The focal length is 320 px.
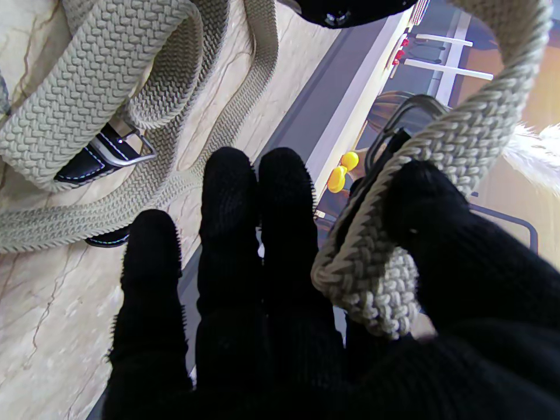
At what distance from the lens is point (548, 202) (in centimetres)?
49.5

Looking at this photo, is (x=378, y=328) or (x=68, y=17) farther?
(x=68, y=17)

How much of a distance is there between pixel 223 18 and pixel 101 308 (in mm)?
284

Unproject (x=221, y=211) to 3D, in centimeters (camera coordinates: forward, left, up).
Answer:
(10.7, 1.9, 0.0)

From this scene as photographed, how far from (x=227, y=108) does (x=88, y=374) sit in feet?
1.07

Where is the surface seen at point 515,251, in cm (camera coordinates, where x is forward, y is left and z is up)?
(5.9, -4.5, -0.8)

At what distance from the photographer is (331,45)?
761mm

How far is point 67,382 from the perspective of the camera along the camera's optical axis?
308 millimetres

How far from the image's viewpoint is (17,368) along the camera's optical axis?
24.1cm

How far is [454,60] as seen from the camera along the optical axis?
70.6cm

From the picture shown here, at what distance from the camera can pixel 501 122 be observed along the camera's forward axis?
0.10m

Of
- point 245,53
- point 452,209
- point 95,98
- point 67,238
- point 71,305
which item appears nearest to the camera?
point 452,209

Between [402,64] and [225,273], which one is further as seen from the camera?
[402,64]

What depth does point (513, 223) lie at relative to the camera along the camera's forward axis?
18.69 inches

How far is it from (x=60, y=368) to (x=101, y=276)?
0.293 feet

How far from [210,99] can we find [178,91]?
11.9cm

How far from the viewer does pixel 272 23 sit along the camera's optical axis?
344 mm

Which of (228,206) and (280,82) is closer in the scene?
(228,206)

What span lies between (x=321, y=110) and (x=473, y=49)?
423mm

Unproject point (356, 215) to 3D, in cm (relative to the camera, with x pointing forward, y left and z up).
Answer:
(9.4, -2.3, -0.2)

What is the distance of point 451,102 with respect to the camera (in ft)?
2.05

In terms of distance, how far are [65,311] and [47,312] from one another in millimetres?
20

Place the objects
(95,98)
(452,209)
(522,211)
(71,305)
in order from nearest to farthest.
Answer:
1. (452,209)
2. (95,98)
3. (71,305)
4. (522,211)
